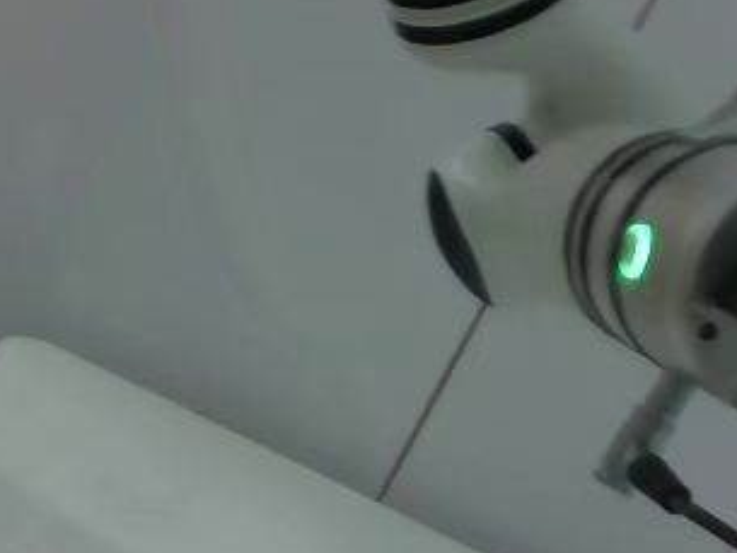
Are the camera and pixel 385,402 separated by more than 10 in?

yes

Are the camera and pixel 35,414 separated by more than 60 in?

no

Are the camera and pixel 257,148 separated by more than 60 in?

no

Are the camera and pixel 175,315 separated by more than 10 in?

yes

Are the camera and pixel 204,66 separated by more than 52 in?

no

Are the camera and pixel 206,438 separated by more than 14 in?

yes

How far from the camera would you say pixel 182,167 is?

30.4 in

